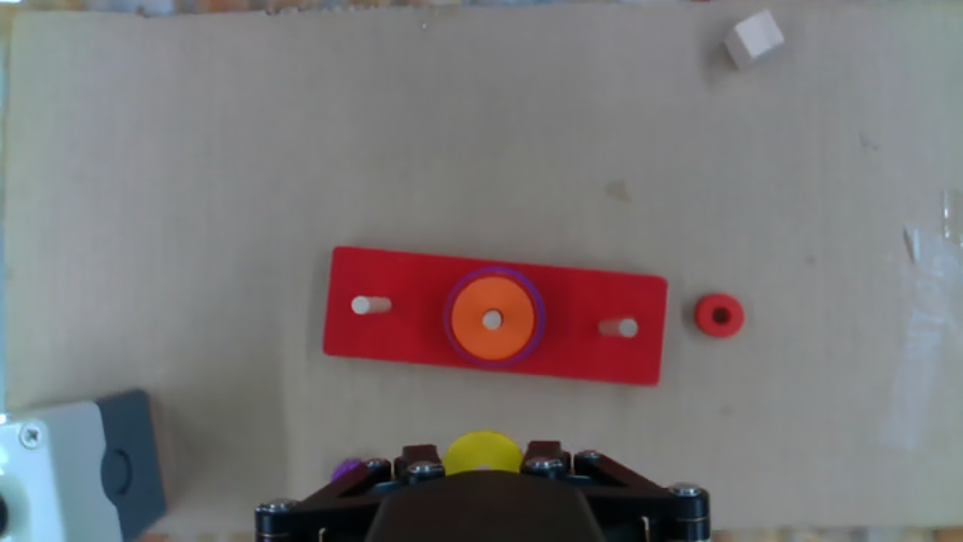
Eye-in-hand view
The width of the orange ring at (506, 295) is 4.1 cm.
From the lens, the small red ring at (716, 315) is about 36.5 cm away.
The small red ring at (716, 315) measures 2.5 cm across.
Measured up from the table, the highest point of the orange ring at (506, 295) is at 4.1 cm.
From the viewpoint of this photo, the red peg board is 35.7 cm away.
